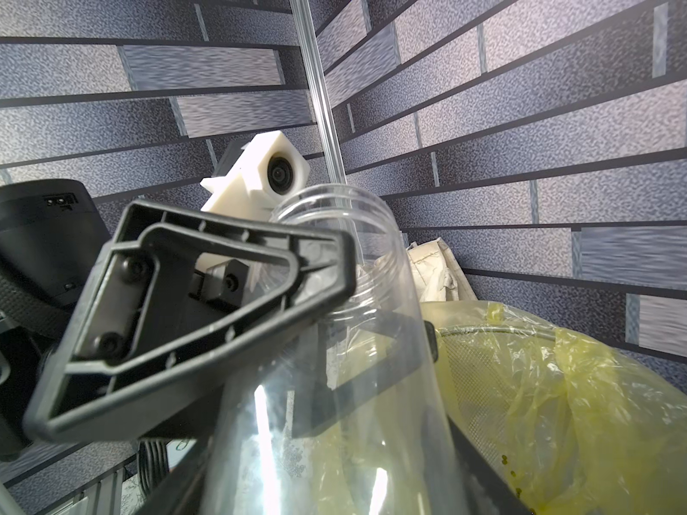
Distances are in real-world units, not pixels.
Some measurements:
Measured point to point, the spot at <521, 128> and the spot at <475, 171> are 100 mm apart.
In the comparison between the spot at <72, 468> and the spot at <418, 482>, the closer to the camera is the spot at <418, 482>.
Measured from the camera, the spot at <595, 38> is 413 mm away.
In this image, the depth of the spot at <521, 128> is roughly 508 mm.
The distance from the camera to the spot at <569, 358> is 272 mm.
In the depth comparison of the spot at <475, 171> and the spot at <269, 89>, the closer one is the spot at <475, 171>.
